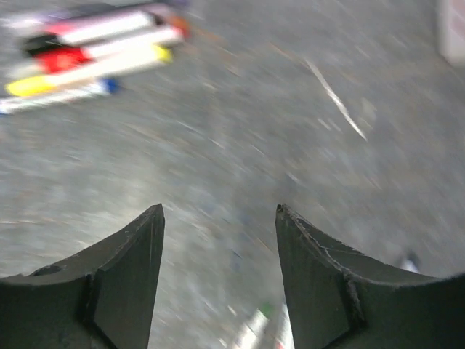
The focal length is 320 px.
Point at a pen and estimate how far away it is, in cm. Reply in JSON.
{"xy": [147, 57], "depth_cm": 23.0}
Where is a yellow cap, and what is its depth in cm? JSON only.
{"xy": [33, 85], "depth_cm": 23.5}
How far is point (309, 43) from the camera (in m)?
0.231
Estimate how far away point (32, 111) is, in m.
0.245
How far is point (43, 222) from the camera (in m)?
0.240
